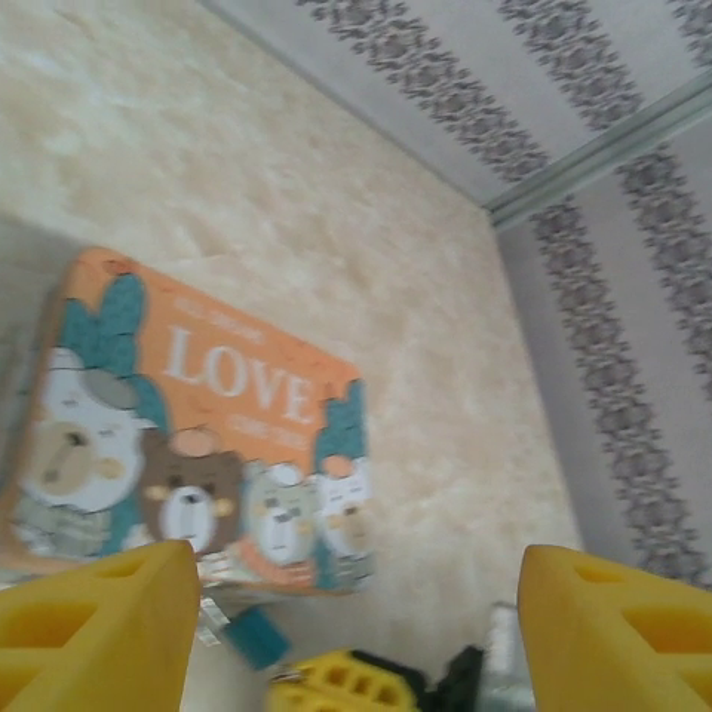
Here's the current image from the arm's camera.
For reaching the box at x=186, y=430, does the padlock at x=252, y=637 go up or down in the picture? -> up
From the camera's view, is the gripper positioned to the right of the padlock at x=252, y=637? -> Yes.
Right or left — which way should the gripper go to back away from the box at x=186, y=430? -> right
